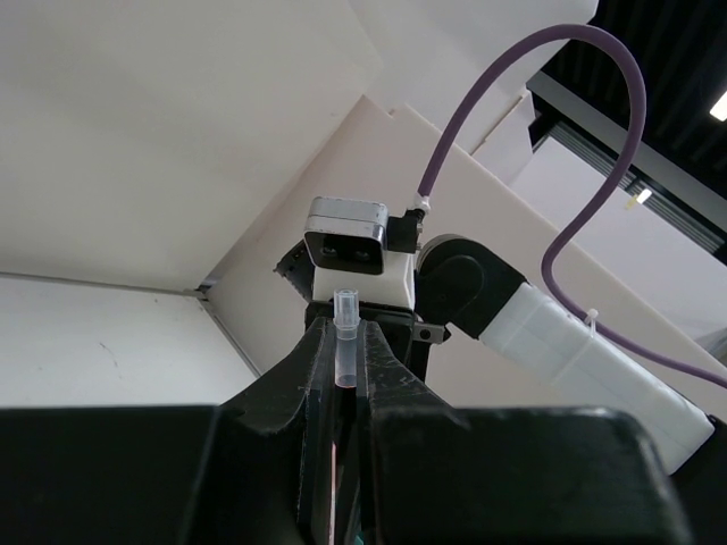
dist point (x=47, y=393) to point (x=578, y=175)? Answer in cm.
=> around 202.2 centimetres
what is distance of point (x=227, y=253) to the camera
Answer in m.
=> around 0.954 metres
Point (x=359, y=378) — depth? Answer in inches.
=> around 3.7 inches
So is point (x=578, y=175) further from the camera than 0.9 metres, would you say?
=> yes
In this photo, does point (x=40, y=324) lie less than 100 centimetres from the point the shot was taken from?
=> yes
